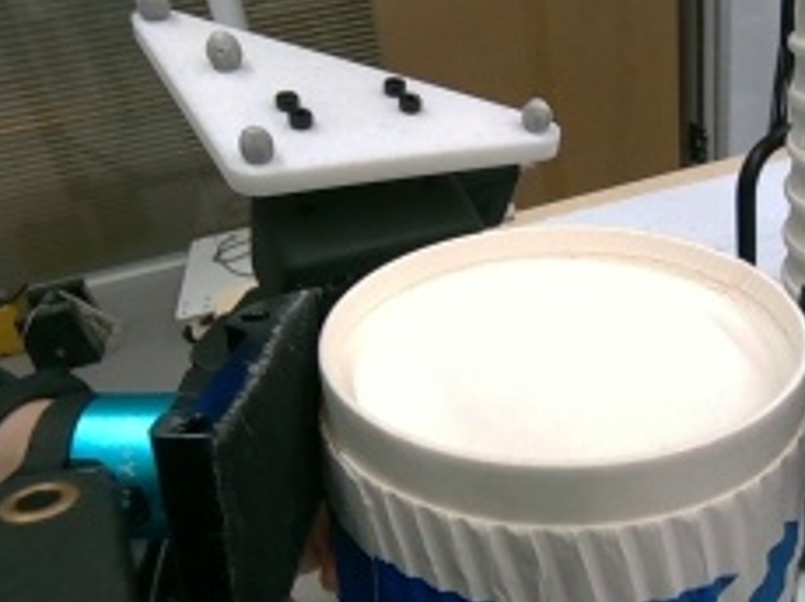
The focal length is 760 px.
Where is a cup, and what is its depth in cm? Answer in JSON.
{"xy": [565, 544], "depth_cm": 7.4}
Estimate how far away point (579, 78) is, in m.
1.846
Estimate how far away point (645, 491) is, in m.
0.074
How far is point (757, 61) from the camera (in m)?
1.842
